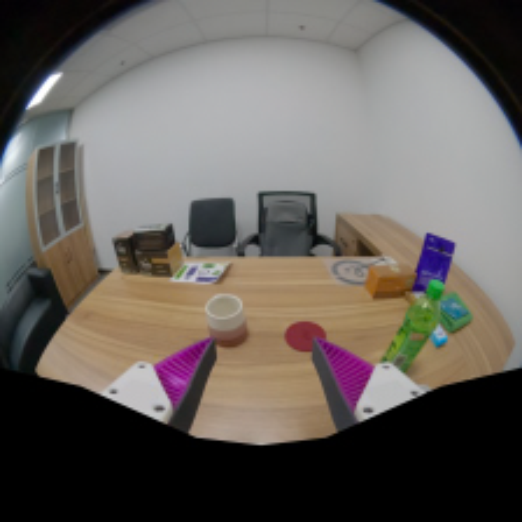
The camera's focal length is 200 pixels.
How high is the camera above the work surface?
Roughly 0.325 meters
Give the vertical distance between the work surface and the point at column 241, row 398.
Roughly 0.000 meters
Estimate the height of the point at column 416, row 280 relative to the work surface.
Roughly 0.046 meters
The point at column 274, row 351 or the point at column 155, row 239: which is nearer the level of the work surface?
The point at column 274, row 351
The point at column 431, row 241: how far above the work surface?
Roughly 0.171 meters
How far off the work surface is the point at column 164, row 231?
Roughly 0.161 meters
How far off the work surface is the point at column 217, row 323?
Roughly 0.067 meters
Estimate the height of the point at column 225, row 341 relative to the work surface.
Roughly 0.020 meters
